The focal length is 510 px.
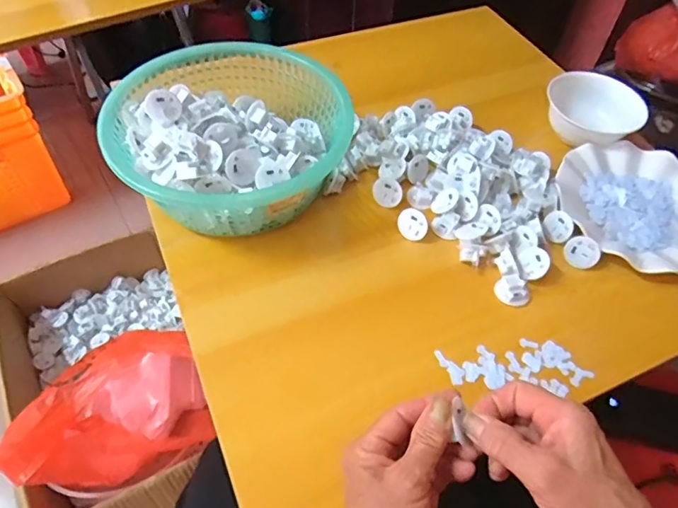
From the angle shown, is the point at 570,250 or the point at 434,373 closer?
the point at 434,373

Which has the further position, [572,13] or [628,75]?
[572,13]

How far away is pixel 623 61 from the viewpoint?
1.039 metres

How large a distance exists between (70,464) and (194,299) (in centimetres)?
36.3

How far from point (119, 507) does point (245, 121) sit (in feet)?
1.742

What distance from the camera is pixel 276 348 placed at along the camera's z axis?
1.450ft

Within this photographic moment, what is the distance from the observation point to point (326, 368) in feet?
1.452

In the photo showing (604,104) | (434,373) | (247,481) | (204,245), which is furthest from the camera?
(604,104)

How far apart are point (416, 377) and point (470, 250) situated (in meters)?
0.138

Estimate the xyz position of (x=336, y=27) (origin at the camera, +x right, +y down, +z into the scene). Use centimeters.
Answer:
(-0.6, -54.1, 121.0)

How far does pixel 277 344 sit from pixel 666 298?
1.259 ft

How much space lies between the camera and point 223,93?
1.974 feet

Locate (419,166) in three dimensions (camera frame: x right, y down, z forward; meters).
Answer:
(0.090, -0.098, 0.566)

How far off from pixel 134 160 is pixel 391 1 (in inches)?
25.42

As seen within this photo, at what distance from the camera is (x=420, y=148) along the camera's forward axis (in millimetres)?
580

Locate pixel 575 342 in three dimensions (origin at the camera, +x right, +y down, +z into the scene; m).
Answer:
(0.217, 0.081, 0.464)

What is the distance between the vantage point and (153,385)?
0.813 metres

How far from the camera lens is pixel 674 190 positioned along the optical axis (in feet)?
1.890

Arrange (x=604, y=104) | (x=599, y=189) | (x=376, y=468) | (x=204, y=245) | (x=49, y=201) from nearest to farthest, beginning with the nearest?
(x=376, y=468) → (x=204, y=245) → (x=599, y=189) → (x=604, y=104) → (x=49, y=201)

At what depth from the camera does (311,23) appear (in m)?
1.247

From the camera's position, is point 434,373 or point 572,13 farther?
point 572,13

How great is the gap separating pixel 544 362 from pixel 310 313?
8.47 inches

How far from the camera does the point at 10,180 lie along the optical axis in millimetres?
1069
